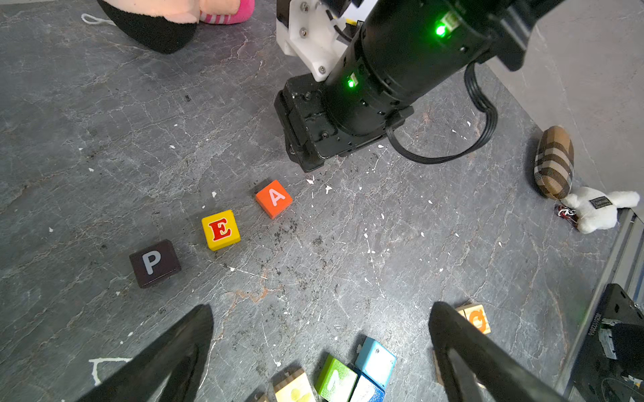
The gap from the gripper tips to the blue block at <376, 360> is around 169 mm.
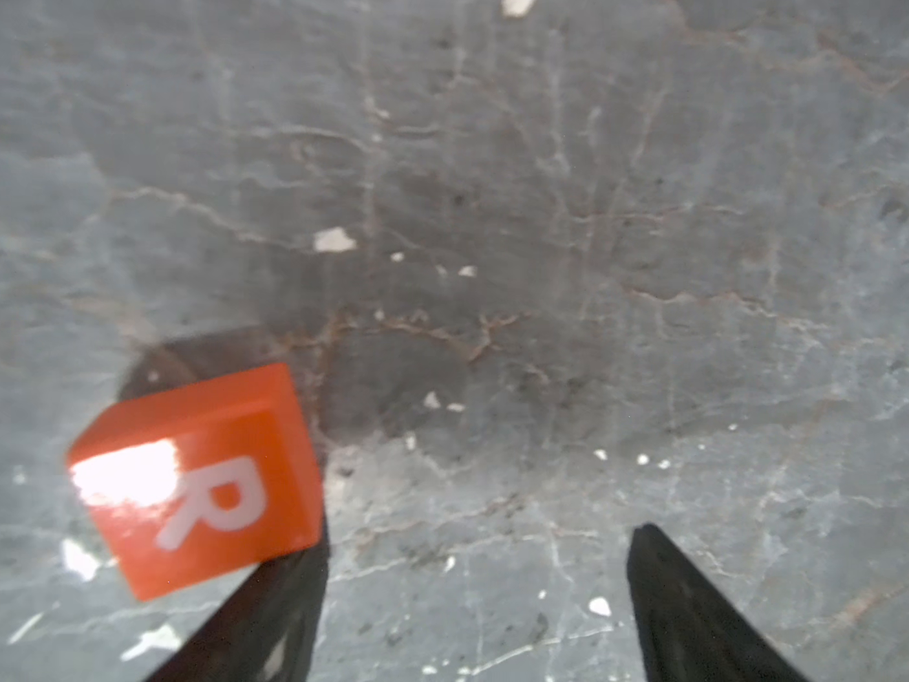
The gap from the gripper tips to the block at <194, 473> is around 59 mm.
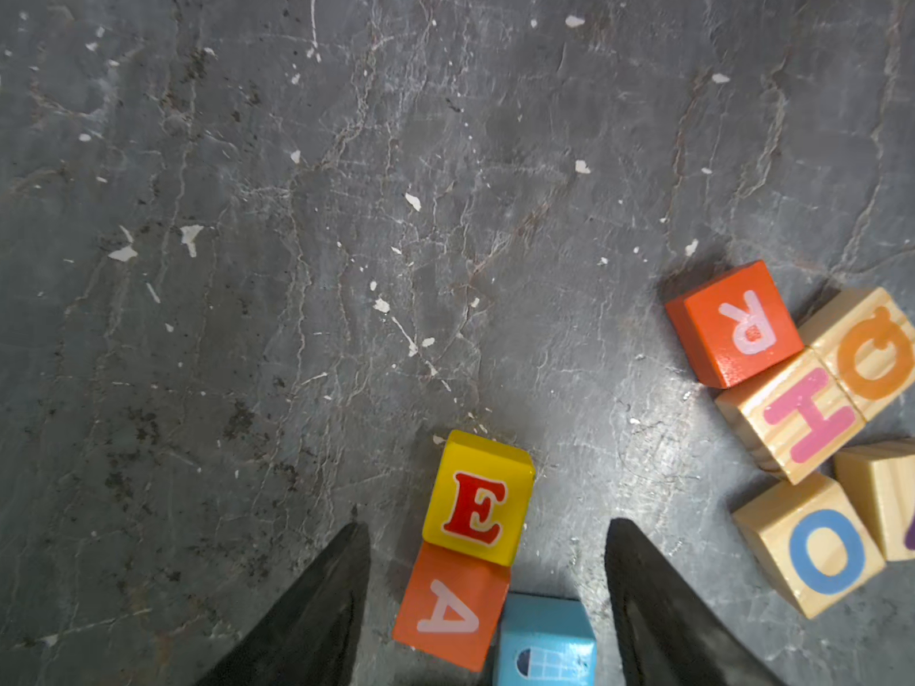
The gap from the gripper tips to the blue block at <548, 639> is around 43 mm.
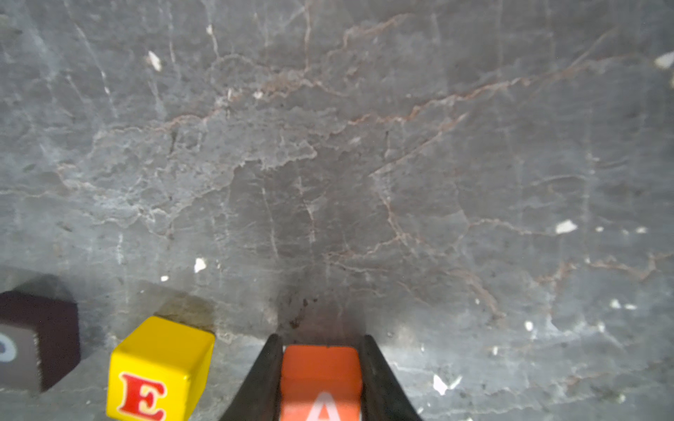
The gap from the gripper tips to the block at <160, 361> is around 60 mm.
